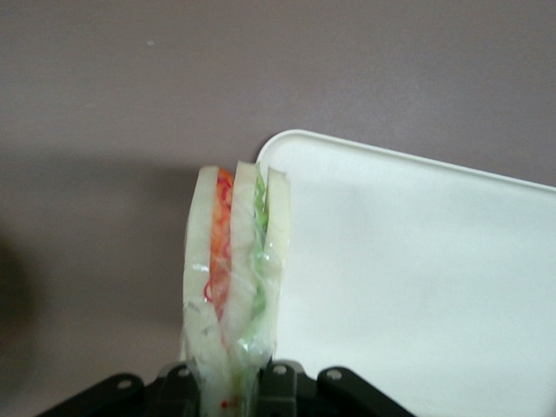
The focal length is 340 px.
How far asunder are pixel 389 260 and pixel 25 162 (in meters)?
0.338

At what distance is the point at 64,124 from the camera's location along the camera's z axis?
0.929 feet

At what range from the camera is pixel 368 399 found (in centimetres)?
9.9

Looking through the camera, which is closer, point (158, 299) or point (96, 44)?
point (96, 44)

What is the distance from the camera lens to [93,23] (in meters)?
0.271

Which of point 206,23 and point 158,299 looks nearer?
point 206,23

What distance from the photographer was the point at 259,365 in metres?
0.121

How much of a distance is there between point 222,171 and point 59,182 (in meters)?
0.205

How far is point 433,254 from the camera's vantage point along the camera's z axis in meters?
0.329

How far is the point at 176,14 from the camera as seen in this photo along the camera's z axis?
274mm

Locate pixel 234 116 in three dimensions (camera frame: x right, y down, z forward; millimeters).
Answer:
(-40, -83, 291)

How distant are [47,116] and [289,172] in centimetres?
21.0

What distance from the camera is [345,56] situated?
28.8 cm

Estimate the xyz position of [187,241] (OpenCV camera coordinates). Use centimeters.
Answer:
(-4.0, 1.2, 14.4)

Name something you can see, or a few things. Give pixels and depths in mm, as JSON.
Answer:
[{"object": "cream-beige tray", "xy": [417, 287], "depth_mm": 334}, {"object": "sandwich", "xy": [235, 260], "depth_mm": 139}]

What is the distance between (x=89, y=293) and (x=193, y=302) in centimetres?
23.6

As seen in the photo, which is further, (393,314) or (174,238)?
(393,314)

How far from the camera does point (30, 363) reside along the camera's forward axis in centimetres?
32.2
